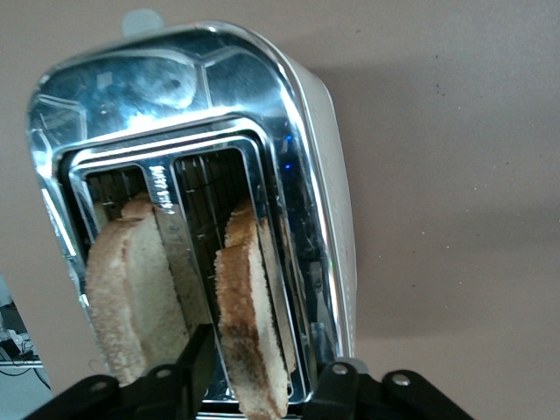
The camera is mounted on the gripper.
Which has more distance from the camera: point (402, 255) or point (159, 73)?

point (402, 255)

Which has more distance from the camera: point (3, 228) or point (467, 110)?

point (3, 228)

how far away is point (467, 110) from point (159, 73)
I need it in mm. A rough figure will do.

258

